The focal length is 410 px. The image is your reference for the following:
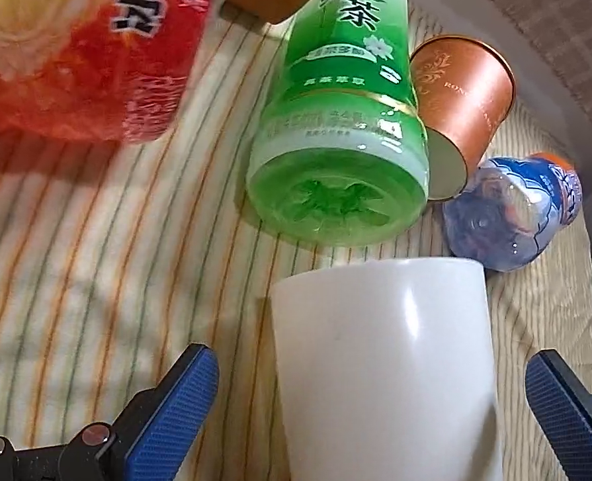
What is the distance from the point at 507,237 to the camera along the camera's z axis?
19.5 cm

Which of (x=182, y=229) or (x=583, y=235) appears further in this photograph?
(x=583, y=235)

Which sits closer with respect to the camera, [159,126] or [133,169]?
[159,126]

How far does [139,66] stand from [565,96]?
44.7 cm

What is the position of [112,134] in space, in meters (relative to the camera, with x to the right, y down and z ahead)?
(-0.051, -0.028, 0.102)

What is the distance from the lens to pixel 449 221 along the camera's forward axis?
221 mm

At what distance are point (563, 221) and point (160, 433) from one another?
0.865 feet

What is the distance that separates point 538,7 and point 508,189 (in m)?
0.226

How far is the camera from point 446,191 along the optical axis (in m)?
0.197

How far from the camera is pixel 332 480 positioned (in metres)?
0.094

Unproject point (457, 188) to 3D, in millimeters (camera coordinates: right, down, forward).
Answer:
(81, -26, 192)

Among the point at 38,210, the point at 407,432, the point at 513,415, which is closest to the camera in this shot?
the point at 407,432

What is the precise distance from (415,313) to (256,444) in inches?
3.15

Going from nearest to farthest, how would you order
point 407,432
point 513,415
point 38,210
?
point 407,432
point 38,210
point 513,415

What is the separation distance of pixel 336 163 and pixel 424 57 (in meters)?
0.131

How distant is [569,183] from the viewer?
23.5 cm

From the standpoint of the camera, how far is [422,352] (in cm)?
9.4

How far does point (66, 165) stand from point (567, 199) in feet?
0.910

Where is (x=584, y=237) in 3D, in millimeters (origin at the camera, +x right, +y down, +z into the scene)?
(343, -4, 400)

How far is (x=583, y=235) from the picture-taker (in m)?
0.398

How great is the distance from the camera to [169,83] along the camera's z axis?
0.090 metres

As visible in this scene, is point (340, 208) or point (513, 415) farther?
point (513, 415)

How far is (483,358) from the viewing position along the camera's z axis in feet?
0.334
